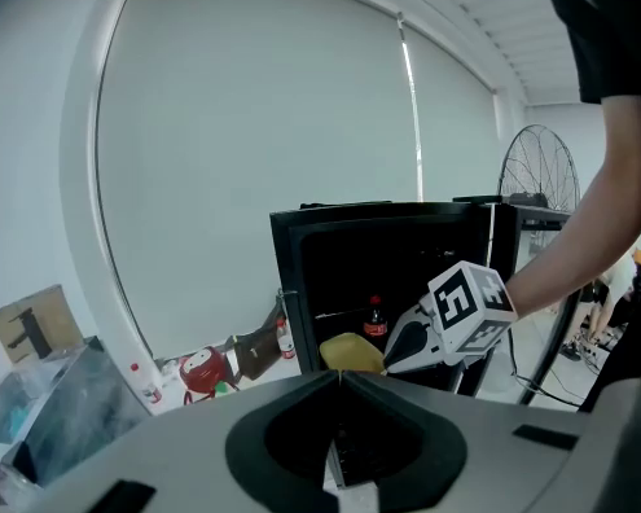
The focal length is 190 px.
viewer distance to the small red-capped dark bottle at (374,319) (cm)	45.6
